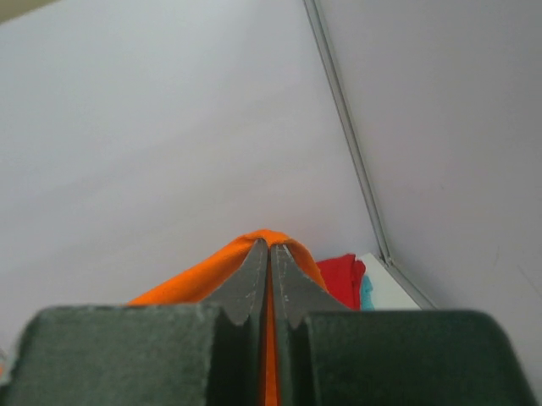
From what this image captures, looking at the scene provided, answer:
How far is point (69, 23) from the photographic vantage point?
0.762 metres

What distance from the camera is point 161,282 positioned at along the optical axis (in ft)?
3.266

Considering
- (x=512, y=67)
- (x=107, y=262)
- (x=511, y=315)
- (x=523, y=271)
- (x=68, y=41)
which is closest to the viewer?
(x=512, y=67)

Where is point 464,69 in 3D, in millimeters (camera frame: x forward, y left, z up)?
(422, -248, 178)

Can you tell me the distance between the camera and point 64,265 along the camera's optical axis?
3.070 feet

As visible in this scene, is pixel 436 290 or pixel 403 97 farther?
pixel 436 290

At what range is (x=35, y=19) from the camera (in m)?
0.753

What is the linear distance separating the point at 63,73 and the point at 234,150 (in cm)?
45.1

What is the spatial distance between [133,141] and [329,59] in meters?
0.551

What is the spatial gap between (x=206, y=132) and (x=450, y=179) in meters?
0.591

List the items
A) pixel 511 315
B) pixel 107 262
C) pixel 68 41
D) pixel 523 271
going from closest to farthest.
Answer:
pixel 523 271
pixel 511 315
pixel 68 41
pixel 107 262

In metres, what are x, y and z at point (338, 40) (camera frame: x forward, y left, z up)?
(0.764, -0.154, 0.390)

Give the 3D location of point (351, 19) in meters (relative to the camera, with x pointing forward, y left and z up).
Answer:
(0.669, -0.161, 0.384)

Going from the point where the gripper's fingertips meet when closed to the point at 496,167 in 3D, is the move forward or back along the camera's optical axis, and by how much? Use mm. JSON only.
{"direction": "forward", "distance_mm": 285}

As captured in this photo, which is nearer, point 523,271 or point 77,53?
point 523,271

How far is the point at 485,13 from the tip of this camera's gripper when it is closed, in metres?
0.393

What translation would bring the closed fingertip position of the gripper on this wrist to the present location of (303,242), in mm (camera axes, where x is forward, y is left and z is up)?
(873, -99, -90)

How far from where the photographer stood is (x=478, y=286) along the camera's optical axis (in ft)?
1.962

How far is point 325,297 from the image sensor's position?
0.083 metres

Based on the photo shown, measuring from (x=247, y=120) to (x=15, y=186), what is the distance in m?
0.628

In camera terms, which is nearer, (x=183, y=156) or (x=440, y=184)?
(x=440, y=184)

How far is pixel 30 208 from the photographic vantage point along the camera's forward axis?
2.861 ft

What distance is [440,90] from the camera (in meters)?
0.484

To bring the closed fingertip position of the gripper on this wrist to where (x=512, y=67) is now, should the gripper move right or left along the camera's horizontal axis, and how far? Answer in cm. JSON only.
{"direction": "right", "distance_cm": 26.1}

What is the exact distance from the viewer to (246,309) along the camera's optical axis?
0.074 metres

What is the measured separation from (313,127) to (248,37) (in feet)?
0.920
